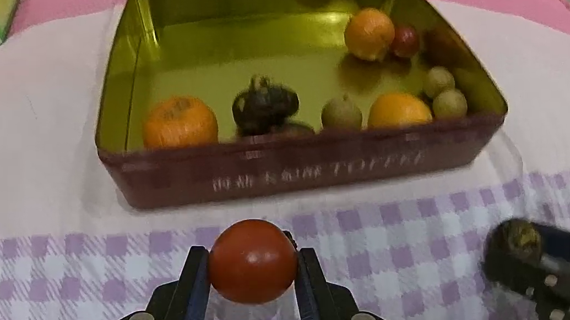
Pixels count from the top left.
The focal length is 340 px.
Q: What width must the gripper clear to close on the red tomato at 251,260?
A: 0.030 m
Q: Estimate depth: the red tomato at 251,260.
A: 0.107 m
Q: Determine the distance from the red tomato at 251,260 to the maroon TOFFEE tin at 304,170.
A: 0.073 m
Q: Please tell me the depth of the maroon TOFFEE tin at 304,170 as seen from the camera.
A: 0.169 m
